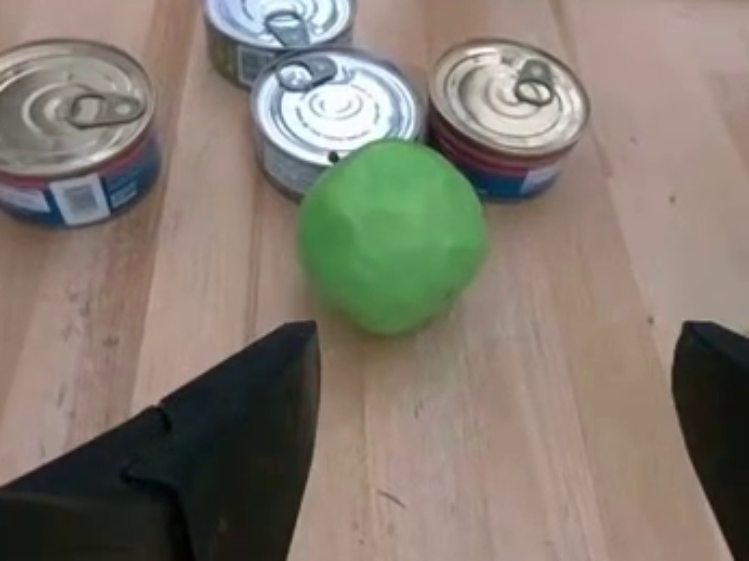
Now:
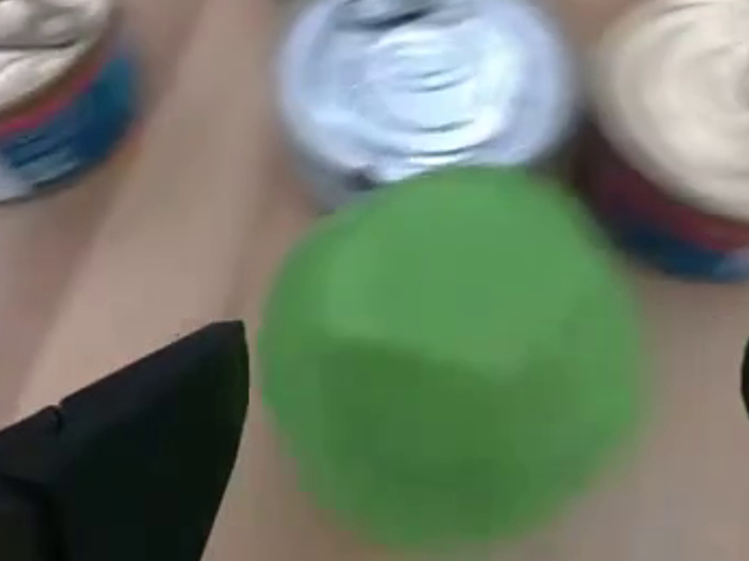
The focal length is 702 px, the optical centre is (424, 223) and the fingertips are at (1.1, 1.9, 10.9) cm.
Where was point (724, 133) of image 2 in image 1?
[504, 117]
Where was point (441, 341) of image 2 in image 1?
[396, 210]
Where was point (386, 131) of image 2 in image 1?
[328, 141]
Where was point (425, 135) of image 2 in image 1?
[348, 141]
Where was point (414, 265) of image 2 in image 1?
[376, 183]
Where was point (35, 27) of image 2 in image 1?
[111, 111]
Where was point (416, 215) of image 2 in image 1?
[375, 157]
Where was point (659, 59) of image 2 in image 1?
[461, 86]
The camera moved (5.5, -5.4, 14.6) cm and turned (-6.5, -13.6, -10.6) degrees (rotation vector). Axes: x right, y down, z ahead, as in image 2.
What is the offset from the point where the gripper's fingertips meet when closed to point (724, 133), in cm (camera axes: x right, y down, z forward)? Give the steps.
Match in image 1: (504, 117)
Lens distortion: small
Corrected for the turn = (504, 117) rotated by (6.5, 13.6, 10.6) degrees = (712, 59)
Shift in y = 59 - 133 = -74 px
Pixels from centre = 59 - 223 = -164 px
Depth = (focal length * move down - pixels from centre * move ahead) / shift = (702 * (-5.4) - (-164) * 14.6) / (-74) = (-3790.8 - (-2394.4)) / (-74) = -1396.4 / (-74) = 18.9 cm
Right of the camera = (x - centre x) * depth / focal length = (724 - 424) * 18.9 / 702 = 8.1 cm
Down from the camera = (y - centre y) * depth / focal length = (133 - 223) * 18.9 / 702 = -2.4 cm
Offset = (right, down, depth) - fingertips = (8.1, -2.4, 18.9) - (1.1, 1.9, 10.9) = (7.0, -4.3, 8.0) cm
Between the fingers? no
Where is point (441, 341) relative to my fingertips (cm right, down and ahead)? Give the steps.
Match in image 1: (396, 210)
Lens distortion: small
Corrected for the turn = (396, 210) rotated by (6.5, 13.6, 10.6) degrees = (575, 140)
Shift in y = 140 - 341 = -201 px
Pixels from centre = 140 - 223 = -83 px
Depth = (focal length * move down - pixels from centre * move ahead) / shift = (702 * (-5.4) - (-83) * 14.6) / (-201) = (-3790.8 - (-1211.8)) / (-201) = -2579 / (-201) = 12.8 cm
Right of the camera = (x - centre x) * depth / focal length = (441 - 424) * 12.8 / 702 = 0.3 cm
Down from the camera = (y - centre y) * depth / focal length = (341 - 223) * 12.8 / 702 = 2.2 cm
Offset = (right, down, depth) - fingertips = (0.3, 2.2, 12.8) - (1.1, 1.9, 10.9) = (-0.8, 0.3, 1.9) cm
Between the fingers? no
